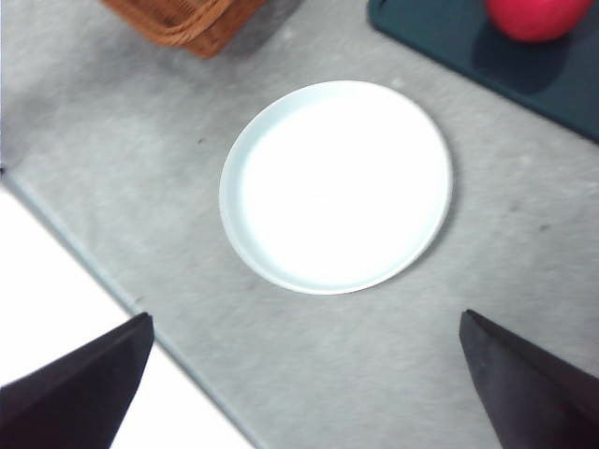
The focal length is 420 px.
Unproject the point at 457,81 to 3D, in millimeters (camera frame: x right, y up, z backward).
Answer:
(128, 120, -360)

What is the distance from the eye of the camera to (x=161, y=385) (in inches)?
13.34

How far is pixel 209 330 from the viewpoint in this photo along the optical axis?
1.130 feet

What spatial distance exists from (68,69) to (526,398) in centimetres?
54.5

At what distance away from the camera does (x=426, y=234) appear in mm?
313

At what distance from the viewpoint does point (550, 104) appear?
0.329 meters

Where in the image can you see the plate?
(335, 186)

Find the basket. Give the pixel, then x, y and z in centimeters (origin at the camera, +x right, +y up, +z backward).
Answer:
(192, 20), at (-10.1, 17.9, -37.3)

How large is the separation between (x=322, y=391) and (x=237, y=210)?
16.1cm

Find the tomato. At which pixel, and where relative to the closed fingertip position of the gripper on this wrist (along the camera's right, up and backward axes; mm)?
(536, 18), offset (170, 183, -192)

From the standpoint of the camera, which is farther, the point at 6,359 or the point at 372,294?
the point at 6,359

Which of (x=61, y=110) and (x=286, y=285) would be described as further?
(x=61, y=110)

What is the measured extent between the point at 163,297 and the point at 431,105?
0.282 metres

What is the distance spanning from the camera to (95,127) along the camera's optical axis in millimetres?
443

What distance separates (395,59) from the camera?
0.381m

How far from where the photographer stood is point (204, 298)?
35.4cm

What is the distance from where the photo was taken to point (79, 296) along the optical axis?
1.256 feet

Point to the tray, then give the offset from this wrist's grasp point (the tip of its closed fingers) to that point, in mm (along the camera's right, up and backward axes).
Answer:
[487,56], offset (150, 170, -233)

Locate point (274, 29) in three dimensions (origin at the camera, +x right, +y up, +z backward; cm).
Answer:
(-3.2, 19.5, -42.6)

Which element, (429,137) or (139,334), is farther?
(429,137)
